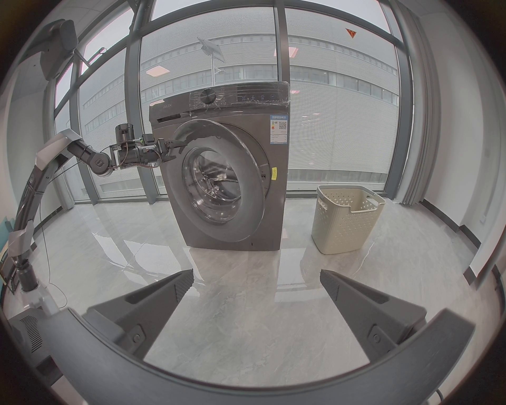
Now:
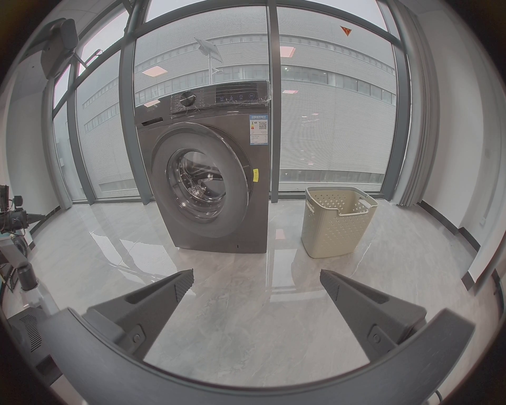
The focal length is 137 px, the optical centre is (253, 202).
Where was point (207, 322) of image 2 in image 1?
[226, 321]
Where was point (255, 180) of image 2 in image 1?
[273, 178]
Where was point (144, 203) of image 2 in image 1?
[149, 203]
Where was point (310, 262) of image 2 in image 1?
[321, 258]
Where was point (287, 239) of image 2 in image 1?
[296, 237]
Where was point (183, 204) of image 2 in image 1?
[198, 202]
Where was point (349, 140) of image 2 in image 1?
[354, 140]
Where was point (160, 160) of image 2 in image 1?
[176, 158]
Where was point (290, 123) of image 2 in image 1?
[298, 123]
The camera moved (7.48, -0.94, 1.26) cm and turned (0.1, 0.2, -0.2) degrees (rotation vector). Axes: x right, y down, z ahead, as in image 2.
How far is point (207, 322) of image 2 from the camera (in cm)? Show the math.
In image 1: (226, 321)
Lens distortion: too large to triangulate
Depth by eye ~ 43.6 cm
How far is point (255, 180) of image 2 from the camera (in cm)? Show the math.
In image 1: (273, 178)
Lens distortion: small
Corrected for the turn = (273, 178) rotated by (-0.1, -0.2, 0.2) degrees = (273, 178)
Shift in x = 273 - 255 = 18 px
Pixels from centre = 273 - 253 = 20 px
Depth = (focal length * move right - pixels from centre * move ahead) / shift = (137 * 7.48 - 20 * 1.26) / 18 = (1024.76 - 25.2) / 18 = 999.56 / 18 = 55.5 cm
